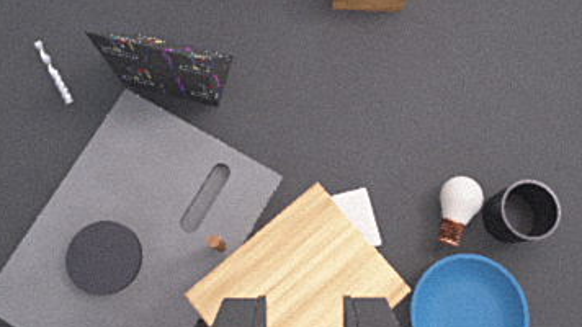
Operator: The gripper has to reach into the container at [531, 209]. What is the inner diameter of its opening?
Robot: 0.039 m
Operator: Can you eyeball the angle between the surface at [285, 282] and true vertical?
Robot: 90 degrees
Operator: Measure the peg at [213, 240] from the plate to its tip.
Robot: 0.052 m
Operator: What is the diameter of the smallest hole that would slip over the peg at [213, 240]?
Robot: 0.008 m
